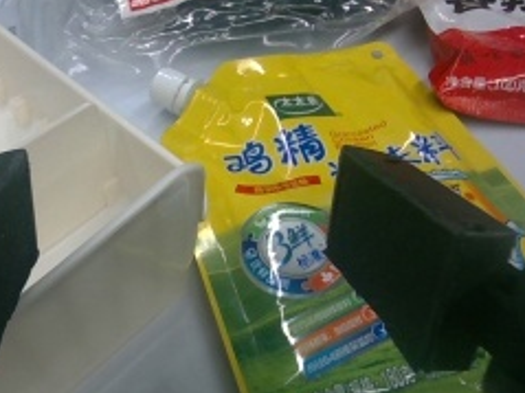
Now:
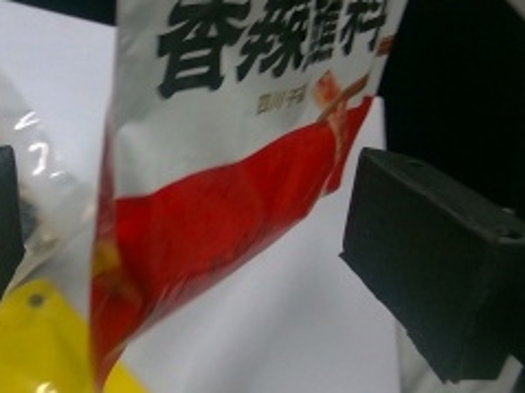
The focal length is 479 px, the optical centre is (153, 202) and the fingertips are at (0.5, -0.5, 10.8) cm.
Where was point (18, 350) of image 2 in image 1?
[363, 78]
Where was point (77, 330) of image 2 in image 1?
[409, 77]
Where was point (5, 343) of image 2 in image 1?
[354, 72]
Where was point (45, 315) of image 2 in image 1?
[384, 63]
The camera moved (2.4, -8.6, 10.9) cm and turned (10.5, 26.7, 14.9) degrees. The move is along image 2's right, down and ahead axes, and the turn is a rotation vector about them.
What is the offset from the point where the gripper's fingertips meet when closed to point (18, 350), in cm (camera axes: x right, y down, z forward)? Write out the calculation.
Match in image 1: (363, 78)
Lens distortion: small
Without the rotation = (363, 78) rotated by (-10.5, -26.7, -14.9) degrees = (103, 157)
Shift in y = 157 - 350 = -193 px
Pixels from centre = 157 - 202 = -45 px
Depth = (focal length * move down - pixels from centre * move ahead) / shift = (479 * (-8.6) - (-45) * 10.9) / (-193) = (-4119.4 - (-490.5)) / (-193) = -3628.9 / (-193) = 18.8 cm
Right of the camera = (x - centre x) * depth / focal length = (18 - 153) * 18.8 / 479 = -5.3 cm
Down from the camera = (y - centre y) * depth / focal length = (350 - 202) * 18.8 / 479 = 5.8 cm
From the fingertips = (right, down, depth) - fingertips = (-5.3, 5.8, 18.8) - (0.5, -0.5, 10.8) = (-5.8, 6.3, 8.0) cm
Would closing now pinch that exact spot? no
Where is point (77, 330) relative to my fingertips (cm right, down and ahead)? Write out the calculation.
Match in image 1: (409, 77)
Lens distortion: small
Without the rotation = (409, 77) rotated by (-10.5, -26.7, -14.9) degrees = (139, 150)
Shift in y = 150 - 330 = -180 px
Pixels from centre = 150 - 202 = -52 px
Depth = (focal length * move down - pixels from centre * move ahead) / shift = (479 * (-8.6) - (-52) * 10.9) / (-180) = (-4119.4 - (-566.8)) / (-180) = -3552.6 / (-180) = 19.7 cm
Right of the camera = (x - centre x) * depth / focal length = (77 - 153) * 19.7 / 479 = -3.1 cm
Down from the camera = (y - centre y) * depth / focal length = (330 - 202) * 19.7 / 479 = 5.3 cm
From the fingertips = (right, down, depth) - fingertips = (-3.1, 5.3, 19.7) - (0.5, -0.5, 10.8) = (-3.6, 5.8, 8.9) cm
Would closing now pinch that exact spot? no
